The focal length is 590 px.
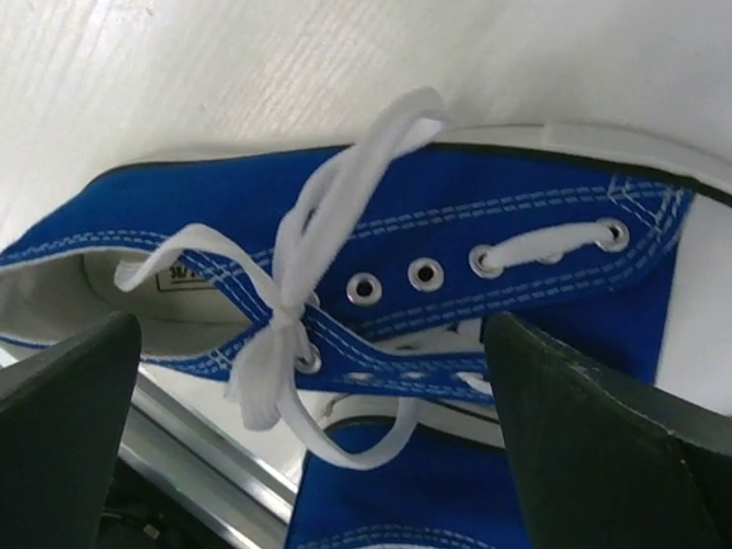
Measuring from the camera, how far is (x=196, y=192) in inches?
6.84

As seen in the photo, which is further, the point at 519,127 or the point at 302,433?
the point at 519,127

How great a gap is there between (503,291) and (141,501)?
204 mm

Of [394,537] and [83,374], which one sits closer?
[83,374]

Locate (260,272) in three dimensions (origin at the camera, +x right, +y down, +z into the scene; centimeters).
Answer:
(-2.8, -0.1, 15.3)

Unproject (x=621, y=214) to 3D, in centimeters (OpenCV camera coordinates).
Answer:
(7.0, -1.6, 16.6)

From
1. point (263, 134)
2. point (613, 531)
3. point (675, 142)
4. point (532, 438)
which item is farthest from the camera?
point (263, 134)

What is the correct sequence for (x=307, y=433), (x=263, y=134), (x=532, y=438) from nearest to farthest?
(x=532, y=438)
(x=307, y=433)
(x=263, y=134)

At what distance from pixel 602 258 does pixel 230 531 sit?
0.215 metres

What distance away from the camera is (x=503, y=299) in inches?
6.53

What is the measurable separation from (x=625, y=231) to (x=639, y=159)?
0.076 feet

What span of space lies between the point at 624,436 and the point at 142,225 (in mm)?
134

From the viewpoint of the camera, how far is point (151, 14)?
20.4 centimetres

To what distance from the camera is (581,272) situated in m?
0.165

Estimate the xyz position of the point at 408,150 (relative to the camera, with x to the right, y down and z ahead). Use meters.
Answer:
(0.012, -0.036, 0.170)

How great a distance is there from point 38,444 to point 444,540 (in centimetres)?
12.4

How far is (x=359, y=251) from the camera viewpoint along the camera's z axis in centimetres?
16.5

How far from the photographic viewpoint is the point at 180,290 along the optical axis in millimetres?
218

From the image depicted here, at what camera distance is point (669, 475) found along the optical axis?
0.250 feet

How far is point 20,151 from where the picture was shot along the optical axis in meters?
0.232

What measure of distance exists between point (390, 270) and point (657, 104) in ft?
0.337

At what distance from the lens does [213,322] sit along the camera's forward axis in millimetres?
215

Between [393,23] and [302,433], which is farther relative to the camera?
[393,23]
